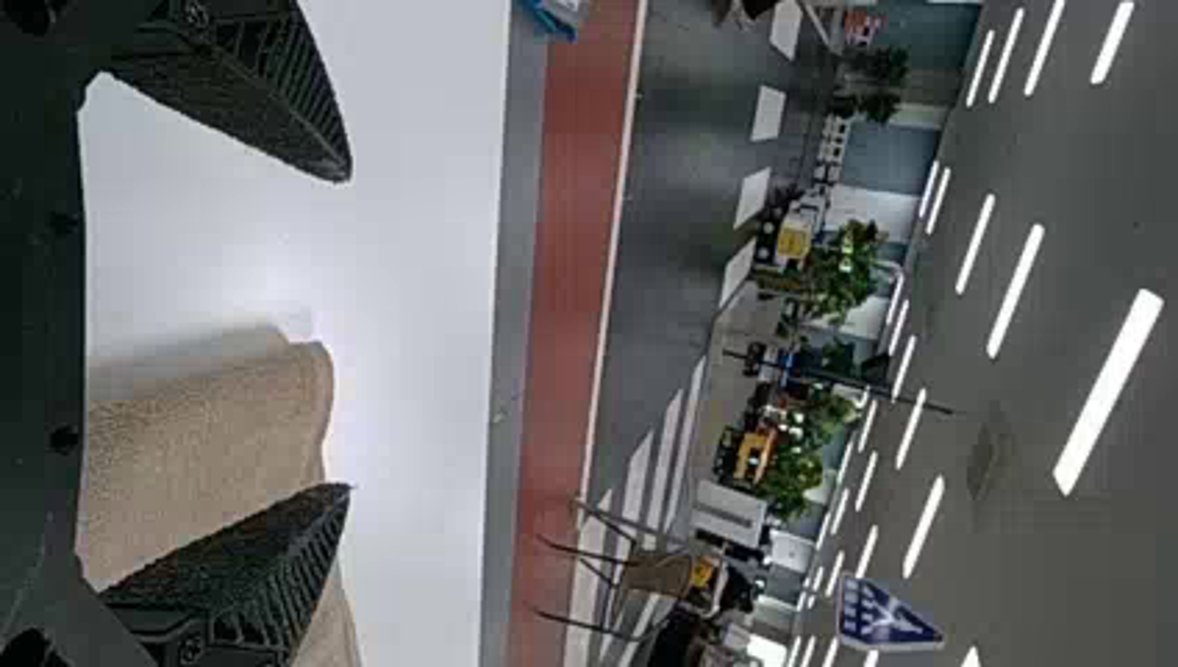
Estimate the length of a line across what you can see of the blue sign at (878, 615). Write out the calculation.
Physical size ≈ 41.0 cm
Edge pixels: (840, 610), (925, 621)
Size in pixels = √((925 - 840)² + (621 - 610)²) = 86 px
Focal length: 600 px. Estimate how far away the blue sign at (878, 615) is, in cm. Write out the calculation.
Distance = focal length × physical size / size in pixels = 600 × 41.0 / 86 = 286.0 cm
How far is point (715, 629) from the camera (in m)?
9.681
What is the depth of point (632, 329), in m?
4.050
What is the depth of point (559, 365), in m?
3.012
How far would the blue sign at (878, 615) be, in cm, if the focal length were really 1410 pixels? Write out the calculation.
Distance = focal length × physical size / size in pixels = 1410 × 41.0 / 86 = 672.2 cm
